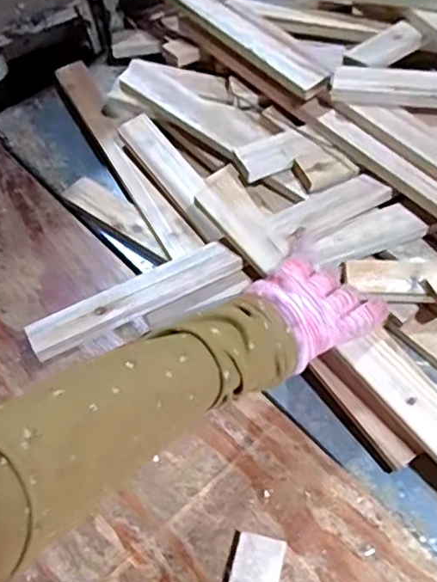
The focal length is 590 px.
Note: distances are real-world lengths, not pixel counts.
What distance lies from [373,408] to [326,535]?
0.120 metres

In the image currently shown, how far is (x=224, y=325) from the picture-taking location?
0.450m

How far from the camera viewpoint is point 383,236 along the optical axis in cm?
60.8

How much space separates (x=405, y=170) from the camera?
0.633m

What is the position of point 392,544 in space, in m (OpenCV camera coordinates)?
(0.150, 0.219, 0.484)

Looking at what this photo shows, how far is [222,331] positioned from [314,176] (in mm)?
272

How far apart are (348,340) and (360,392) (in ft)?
0.156

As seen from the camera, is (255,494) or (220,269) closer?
(255,494)

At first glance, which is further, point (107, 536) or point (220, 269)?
point (220, 269)

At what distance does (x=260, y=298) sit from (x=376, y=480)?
0.206 metres

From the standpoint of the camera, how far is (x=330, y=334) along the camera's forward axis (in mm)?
508

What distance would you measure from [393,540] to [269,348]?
20.5 cm

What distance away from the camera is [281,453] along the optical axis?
0.536m

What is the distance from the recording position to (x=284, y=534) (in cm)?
49.6

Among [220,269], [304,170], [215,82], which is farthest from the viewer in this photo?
[215,82]

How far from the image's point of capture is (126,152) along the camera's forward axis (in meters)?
0.743

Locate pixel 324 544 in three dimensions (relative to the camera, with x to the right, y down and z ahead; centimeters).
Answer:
(9.2, 22.0, 48.8)

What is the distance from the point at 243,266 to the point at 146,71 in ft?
1.017

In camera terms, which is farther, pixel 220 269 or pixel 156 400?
pixel 220 269

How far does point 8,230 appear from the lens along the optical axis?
2.345 ft

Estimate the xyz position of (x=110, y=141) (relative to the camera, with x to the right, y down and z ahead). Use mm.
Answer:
(-131, -178, 752)

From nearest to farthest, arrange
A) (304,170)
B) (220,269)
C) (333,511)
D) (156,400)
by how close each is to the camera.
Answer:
(156,400), (333,511), (220,269), (304,170)

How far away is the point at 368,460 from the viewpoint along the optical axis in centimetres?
54.2
